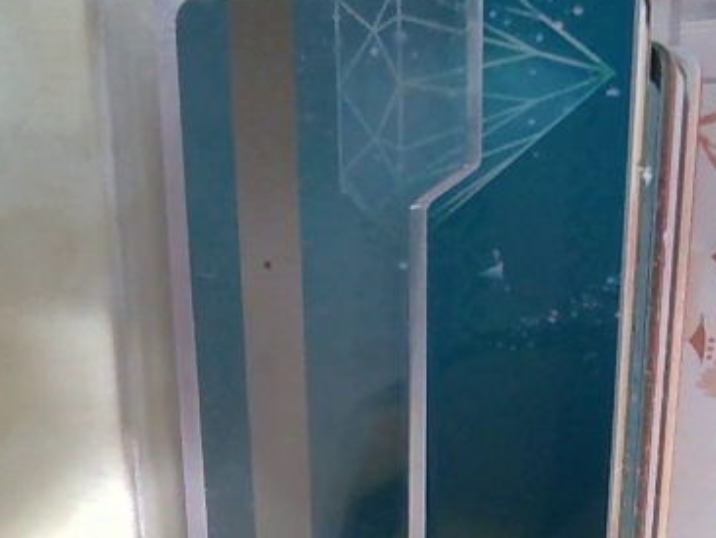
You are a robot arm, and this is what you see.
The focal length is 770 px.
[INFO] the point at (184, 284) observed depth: 106 mm
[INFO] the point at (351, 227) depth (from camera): 92 mm
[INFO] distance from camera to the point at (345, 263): 93 mm
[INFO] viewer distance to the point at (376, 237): 90 mm
